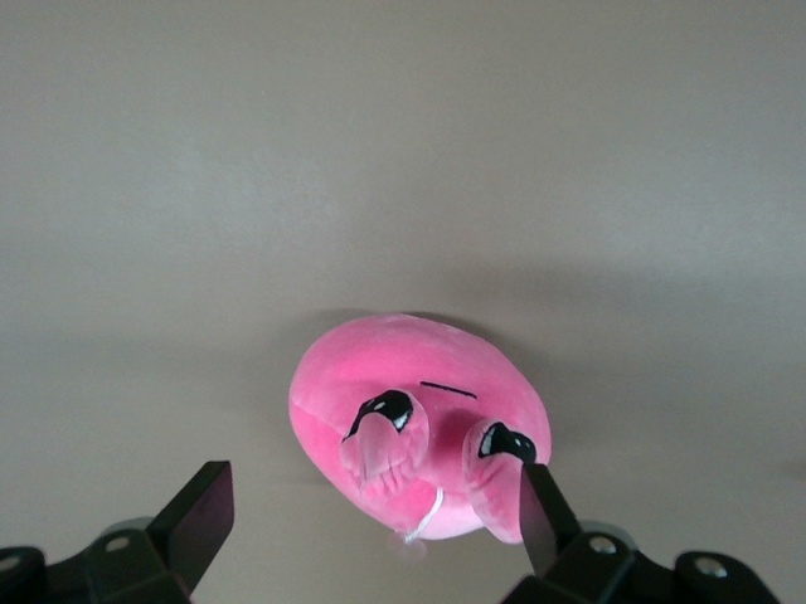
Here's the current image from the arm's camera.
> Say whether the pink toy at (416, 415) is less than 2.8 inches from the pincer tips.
no
